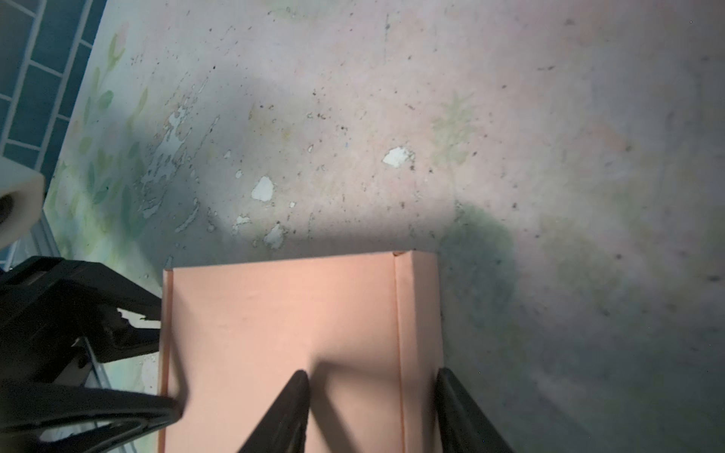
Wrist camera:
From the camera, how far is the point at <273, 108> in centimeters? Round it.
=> ~19 cm
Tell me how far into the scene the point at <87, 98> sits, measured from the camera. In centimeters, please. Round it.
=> ~38 cm
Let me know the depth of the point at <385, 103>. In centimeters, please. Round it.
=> ~14 cm
